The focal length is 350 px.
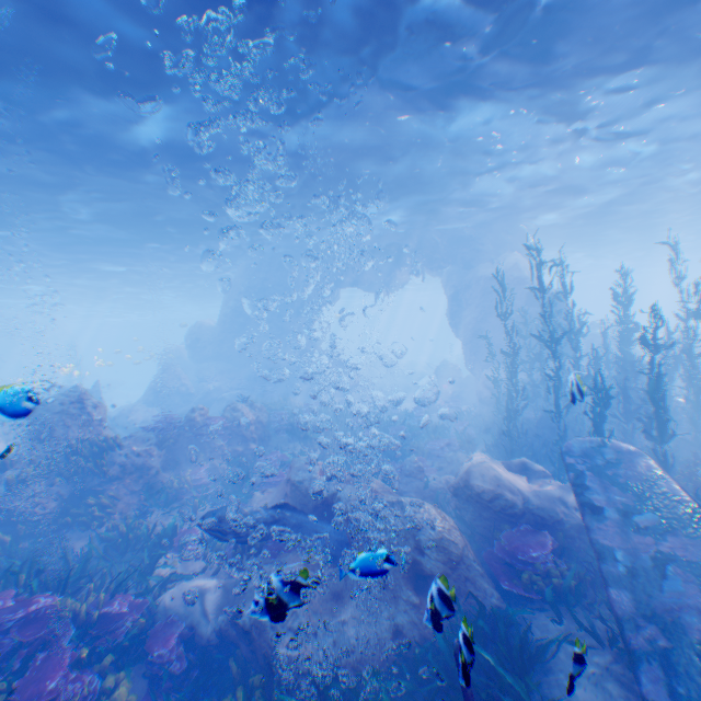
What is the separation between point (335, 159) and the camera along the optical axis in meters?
13.8

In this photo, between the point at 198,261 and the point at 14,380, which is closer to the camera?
the point at 14,380

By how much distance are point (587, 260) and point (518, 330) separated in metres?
32.0

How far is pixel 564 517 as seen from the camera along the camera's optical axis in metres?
8.43

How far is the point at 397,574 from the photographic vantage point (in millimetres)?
7031

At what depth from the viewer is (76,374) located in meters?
27.1

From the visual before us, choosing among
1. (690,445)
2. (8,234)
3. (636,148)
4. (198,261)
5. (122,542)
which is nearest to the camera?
(122,542)

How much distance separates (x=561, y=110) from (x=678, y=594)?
1367cm

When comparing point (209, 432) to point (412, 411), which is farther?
point (412, 411)

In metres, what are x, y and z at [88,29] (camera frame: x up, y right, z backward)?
(6.96, -5.68, -7.59)

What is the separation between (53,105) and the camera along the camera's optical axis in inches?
384

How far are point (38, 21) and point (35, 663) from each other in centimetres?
1216

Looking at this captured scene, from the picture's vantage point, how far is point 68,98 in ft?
31.2

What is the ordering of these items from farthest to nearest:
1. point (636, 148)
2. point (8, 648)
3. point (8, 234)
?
1. point (8, 234)
2. point (636, 148)
3. point (8, 648)

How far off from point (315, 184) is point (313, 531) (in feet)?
45.8

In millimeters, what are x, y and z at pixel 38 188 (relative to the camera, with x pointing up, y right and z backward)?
(6561, -12655, -14234)

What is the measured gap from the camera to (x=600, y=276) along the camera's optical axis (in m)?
56.8

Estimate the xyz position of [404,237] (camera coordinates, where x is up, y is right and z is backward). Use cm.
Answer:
(775, 371, -2395)

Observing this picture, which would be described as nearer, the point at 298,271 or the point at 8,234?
the point at 8,234

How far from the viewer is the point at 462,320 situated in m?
24.7

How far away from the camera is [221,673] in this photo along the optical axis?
7.13m

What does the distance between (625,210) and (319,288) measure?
70.7ft

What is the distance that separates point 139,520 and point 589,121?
20.1 m
